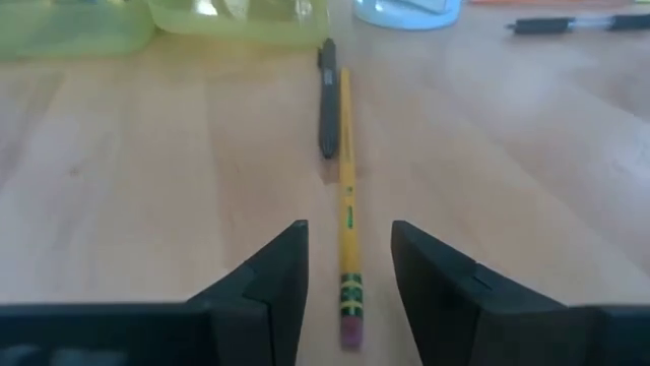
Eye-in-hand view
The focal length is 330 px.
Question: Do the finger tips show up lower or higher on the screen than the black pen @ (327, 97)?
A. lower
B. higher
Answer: A.

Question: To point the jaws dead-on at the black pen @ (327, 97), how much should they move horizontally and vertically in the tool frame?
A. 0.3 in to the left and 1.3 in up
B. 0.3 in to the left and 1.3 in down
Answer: A.

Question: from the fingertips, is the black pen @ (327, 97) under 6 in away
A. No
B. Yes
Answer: B.

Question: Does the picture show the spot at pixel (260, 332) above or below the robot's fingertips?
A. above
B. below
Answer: B.

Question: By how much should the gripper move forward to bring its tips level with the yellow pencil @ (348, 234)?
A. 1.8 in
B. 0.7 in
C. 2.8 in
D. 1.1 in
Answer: B.

